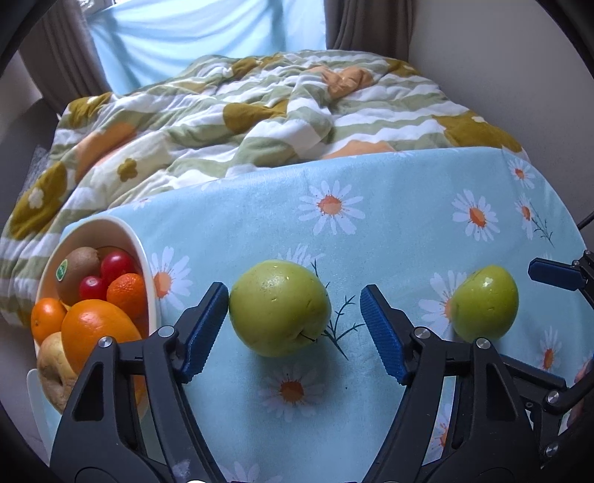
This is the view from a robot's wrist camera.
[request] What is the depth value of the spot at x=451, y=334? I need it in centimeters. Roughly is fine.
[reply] 12 cm, roughly.
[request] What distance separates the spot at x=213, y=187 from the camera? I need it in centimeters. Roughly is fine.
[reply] Close to 21 cm.
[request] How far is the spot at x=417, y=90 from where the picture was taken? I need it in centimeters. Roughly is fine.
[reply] That's 59 cm.
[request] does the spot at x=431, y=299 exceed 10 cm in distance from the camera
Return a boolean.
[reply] True
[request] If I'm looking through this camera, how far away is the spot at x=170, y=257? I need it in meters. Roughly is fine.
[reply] Roughly 0.17 m.
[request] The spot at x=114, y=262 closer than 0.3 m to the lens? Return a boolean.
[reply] True
